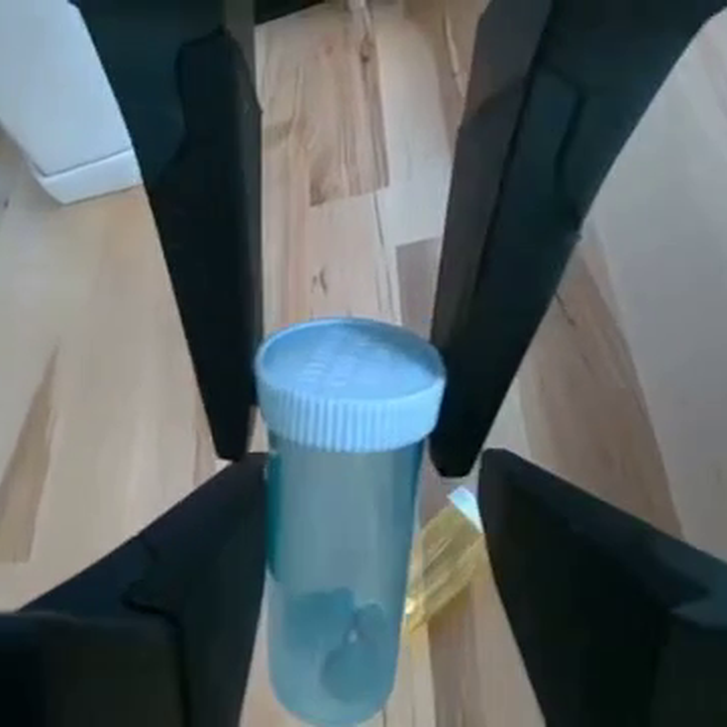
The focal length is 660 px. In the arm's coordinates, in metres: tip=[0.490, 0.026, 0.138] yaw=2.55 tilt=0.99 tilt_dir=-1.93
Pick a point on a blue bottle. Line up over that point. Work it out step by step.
Blue bottle: at (346, 370)
Spot straight below the gripper: (385, 473)
Offset right in the picture ≈ 0.001 m
Offset up in the picture ≈ 0.004 m
Picture right, in the arm's axes = (cos(yaw), sin(yaw)) = (cos(2.55), sin(2.55)) = (-0.830, 0.558)
Picture up, in the arm's axes = (-sin(yaw), cos(yaw)) = (-0.558, -0.830)
Move = offset right · picture right + offset up · picture up = 0.001 · (-0.830, 0.558) + 0.004 · (-0.558, -0.830) = (-0.003, -0.003) m
Goal = tip + move = (0.490, 0.026) + (-0.003, -0.003) = (0.487, 0.023) m
Length of the move = √((-0.003)² + (-0.003)²) = 0.004 m
Lined up before moving (within 0.02 m)? 0.004 < 0.02, so yes
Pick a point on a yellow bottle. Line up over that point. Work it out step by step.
Yellow bottle: at (451, 554)
Spot straight below the gripper: (385, 473)
Offset right in the picture ≈ -0.010 m (as if seen from straight overhead; perspective puts the point's pixel right of the landing spot)
Offset up in the picture ≈ 0.026 m (as if seen from straight overhead; perspective puts the point's pixel below the landing spot)
Picture right, in the arm's axes = (cos(yaw), sin(yaw)) = (cos(2.55), sin(2.55)) = (-0.830, 0.558)
Picture up, in the arm's axes = (-sin(yaw), cos(yaw)) = (-0.558, -0.830)
Move = offset right · picture right + offset up · picture up = -0.010 · (-0.830, 0.558) + 0.026 · (-0.558, -0.830) = (-0.006, -0.027) m
Goal = tip + move = (0.490, 0.026) + (-0.006, -0.027) = (0.484, -0.001) m
Length of the move = √((-0.006)² + (-0.027)²) = 0.028 m
Lined up before moving (within 0.02 m)? 0.028 ≥ 0.02, so no
